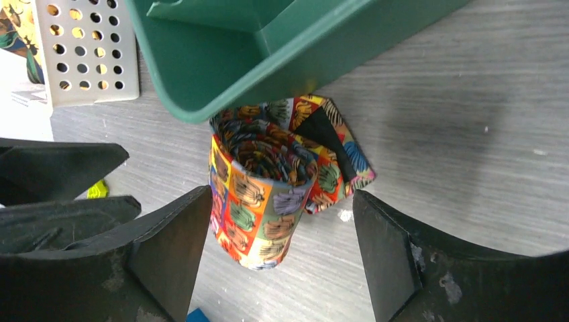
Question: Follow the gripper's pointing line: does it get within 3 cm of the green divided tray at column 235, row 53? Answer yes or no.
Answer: No.

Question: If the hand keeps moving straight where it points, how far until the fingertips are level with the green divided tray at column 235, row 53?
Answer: 8.0 cm.

